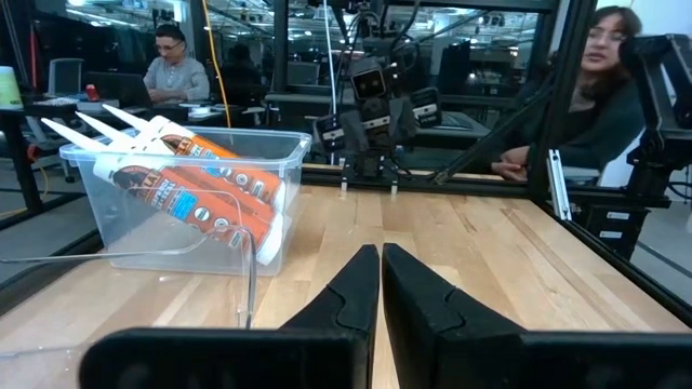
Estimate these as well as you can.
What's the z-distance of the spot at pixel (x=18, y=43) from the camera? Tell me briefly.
I'd estimate 2043 millimetres.

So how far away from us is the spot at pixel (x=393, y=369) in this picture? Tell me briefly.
I'd estimate 305 millimetres.

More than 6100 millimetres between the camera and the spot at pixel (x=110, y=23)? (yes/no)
no

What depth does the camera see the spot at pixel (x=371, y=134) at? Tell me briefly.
510 millimetres, roughly.

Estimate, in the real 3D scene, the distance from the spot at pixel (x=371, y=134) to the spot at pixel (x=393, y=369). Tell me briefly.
approx 317 millimetres

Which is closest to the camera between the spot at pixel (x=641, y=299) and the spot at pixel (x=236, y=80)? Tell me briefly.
It's the spot at pixel (x=641, y=299).

